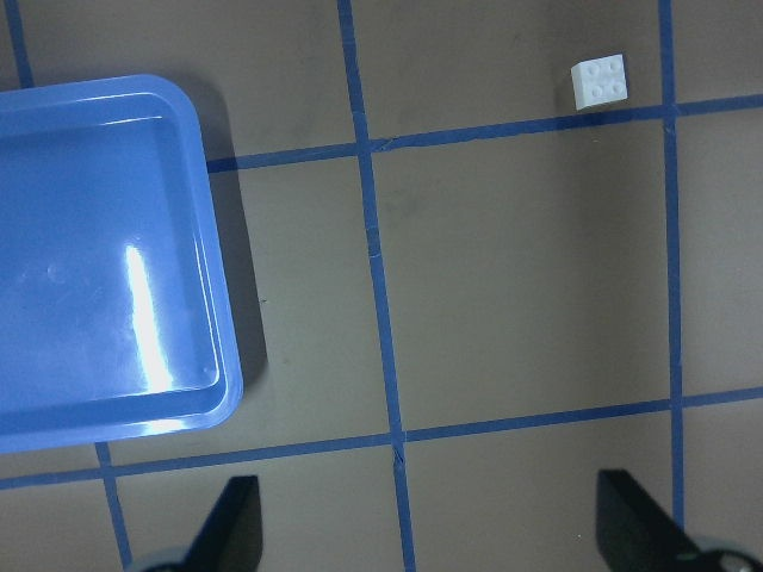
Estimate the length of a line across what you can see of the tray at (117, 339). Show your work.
Actual size ≈ 26.4 cm
Opposite edges: (83, 83), (123, 437)
Apparent size = √((123 - 83)² + (437 - 83)²) = 356 px
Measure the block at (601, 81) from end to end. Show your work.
Actual size ≈ 3.6 cm
Opposite edges: (574, 87), (625, 76)
Apparent size = √((625 - 574)² + (87 - 76)²) = 52 px
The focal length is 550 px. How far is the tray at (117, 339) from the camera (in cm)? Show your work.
Distance from the camera = focal length · actual size / apparent size = 550 · 26.4 / 356 = 40.8 cm
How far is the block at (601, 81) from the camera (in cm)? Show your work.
Distance from the camera = focal length · actual size / apparent size = 550 · 3.6 / 52 = 38.1 cm
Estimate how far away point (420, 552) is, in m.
0.49
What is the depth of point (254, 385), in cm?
45.7
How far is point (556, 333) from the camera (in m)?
0.46
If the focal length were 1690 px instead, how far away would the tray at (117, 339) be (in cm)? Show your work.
Distance from the camera = focal length · actual size / apparent size = 1690 · 26.4 / 356 = 125.3 cm
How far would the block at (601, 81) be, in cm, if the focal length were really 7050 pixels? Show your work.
Distance from the camera = focal length · actual size / apparent size = 7050 · 3.6 / 52 = 488.1 cm
